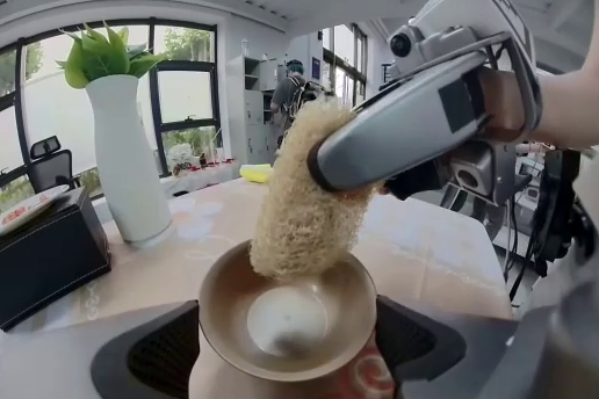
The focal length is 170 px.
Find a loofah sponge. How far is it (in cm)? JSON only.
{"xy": [308, 227], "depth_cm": 7.9}
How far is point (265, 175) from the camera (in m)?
0.429
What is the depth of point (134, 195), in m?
0.191
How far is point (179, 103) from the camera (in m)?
1.918
